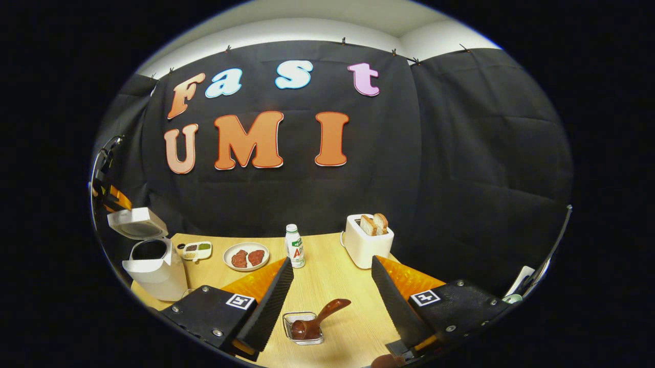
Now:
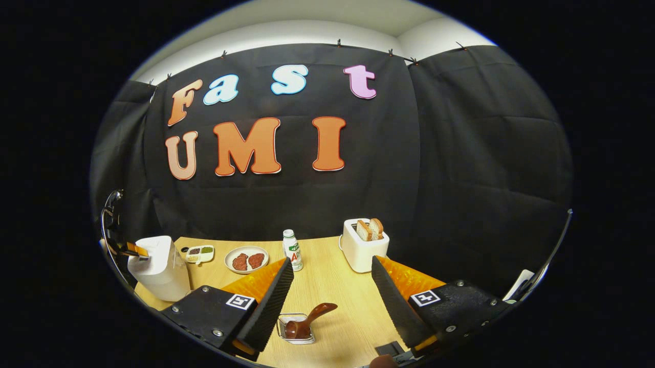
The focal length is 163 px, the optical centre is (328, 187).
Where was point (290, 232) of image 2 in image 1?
[294, 227]
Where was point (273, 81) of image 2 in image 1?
[277, 75]
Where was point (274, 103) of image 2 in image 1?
[277, 97]
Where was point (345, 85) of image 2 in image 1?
[349, 82]
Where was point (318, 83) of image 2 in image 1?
[322, 79]
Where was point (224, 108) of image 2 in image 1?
[226, 101]
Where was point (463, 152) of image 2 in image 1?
[464, 150]
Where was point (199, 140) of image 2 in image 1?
[199, 133]
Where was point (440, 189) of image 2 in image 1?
[441, 186]
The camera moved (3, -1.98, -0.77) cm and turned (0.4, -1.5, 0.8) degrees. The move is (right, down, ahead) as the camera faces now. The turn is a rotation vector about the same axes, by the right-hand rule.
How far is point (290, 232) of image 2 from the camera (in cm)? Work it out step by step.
Match in image 1: (294, 227)
Lens distortion: too large to triangulate
Estimated depth ≈ 51.2 cm
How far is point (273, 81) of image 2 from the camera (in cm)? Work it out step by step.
Match in image 1: (277, 75)
Lens distortion: too large to triangulate
Estimated depth ≈ 62.6 cm
